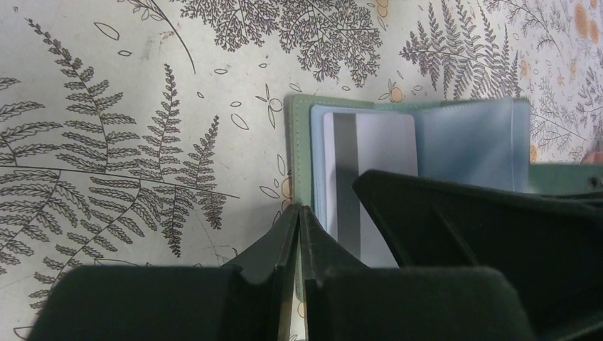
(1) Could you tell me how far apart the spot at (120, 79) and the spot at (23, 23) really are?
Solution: 0.031 m
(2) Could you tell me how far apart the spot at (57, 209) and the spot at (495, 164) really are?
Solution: 0.207 m
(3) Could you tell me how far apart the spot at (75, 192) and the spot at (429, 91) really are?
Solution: 0.206 m
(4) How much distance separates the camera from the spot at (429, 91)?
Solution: 0.209 m
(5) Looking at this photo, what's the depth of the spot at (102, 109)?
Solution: 0.112 m
